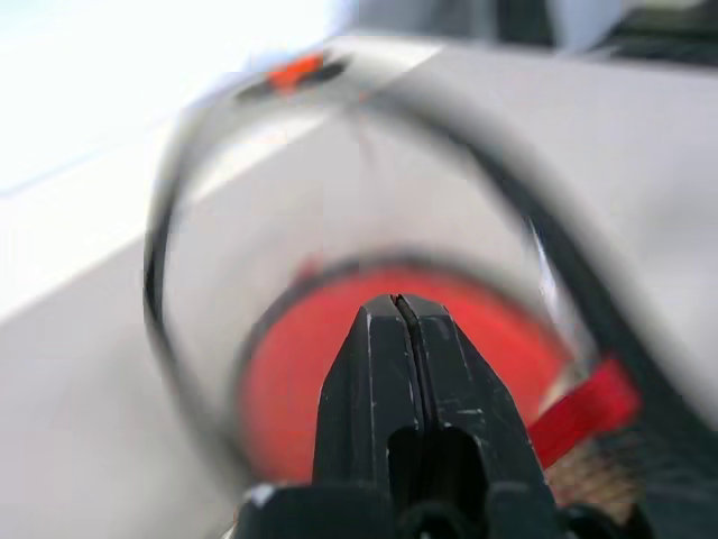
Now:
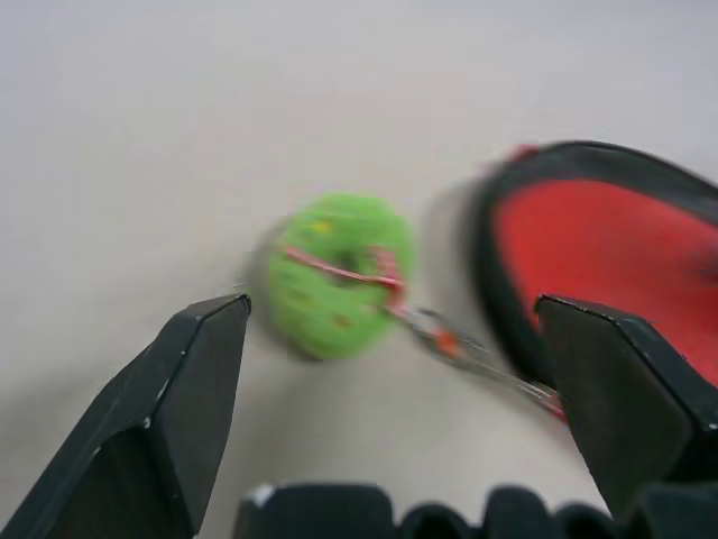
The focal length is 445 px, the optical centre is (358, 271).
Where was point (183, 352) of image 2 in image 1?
on the gripper
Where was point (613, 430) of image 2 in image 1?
on the gripper
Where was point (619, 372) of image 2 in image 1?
on the gripper
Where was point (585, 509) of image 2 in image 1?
on the gripper
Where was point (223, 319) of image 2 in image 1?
on the gripper
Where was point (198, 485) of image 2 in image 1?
on the gripper
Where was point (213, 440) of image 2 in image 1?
on the gripper
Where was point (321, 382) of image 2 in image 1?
out of view
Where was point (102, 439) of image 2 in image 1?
on the gripper
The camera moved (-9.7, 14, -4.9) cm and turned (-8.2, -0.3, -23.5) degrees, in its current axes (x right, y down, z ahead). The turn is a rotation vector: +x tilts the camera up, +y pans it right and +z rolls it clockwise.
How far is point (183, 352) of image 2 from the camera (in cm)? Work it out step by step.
Match in image 1: it moves with the camera, so can't triangulate
Estimated depth ≈ 6.9 cm
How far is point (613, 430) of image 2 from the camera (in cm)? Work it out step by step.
Match in image 1: it moves with the camera, so can't triangulate
Estimated depth ≈ 7.4 cm
